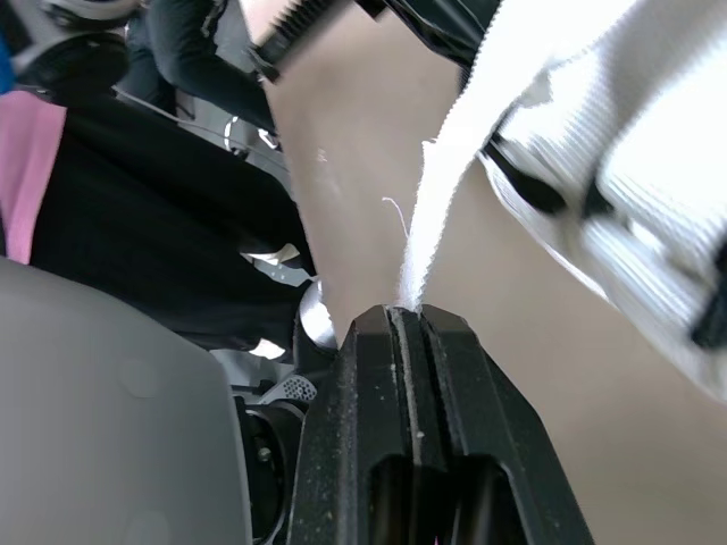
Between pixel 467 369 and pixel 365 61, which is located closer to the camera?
pixel 467 369

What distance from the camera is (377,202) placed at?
0.201 metres

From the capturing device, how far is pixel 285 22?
151mm

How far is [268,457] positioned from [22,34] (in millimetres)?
277

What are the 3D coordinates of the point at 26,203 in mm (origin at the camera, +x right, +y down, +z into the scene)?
(-382, -79, 496)

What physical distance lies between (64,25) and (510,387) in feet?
0.915

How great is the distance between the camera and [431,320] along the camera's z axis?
0.253 ft

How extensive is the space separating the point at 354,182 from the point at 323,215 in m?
0.023

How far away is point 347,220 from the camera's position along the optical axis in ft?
0.693

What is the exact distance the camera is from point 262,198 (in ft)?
2.849

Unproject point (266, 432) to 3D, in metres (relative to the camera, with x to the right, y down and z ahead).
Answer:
(-0.069, 0.110, 0.310)

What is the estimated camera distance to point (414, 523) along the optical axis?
0.058 meters

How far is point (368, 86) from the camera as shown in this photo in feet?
0.727

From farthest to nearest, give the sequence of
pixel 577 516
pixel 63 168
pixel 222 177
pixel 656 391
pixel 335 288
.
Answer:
pixel 222 177 → pixel 63 168 → pixel 335 288 → pixel 656 391 → pixel 577 516

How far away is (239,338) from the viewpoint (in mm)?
802

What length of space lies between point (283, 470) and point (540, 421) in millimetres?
265

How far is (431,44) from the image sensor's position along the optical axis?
11.8 cm

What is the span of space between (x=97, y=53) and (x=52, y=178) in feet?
1.207

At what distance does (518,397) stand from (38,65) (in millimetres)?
289

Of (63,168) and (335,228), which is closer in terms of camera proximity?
(335,228)

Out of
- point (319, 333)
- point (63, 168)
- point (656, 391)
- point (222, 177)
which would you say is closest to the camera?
point (656, 391)

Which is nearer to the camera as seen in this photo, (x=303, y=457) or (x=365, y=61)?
(x=303, y=457)

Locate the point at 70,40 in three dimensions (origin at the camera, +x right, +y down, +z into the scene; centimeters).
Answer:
(-15.4, -12.3, 23.1)
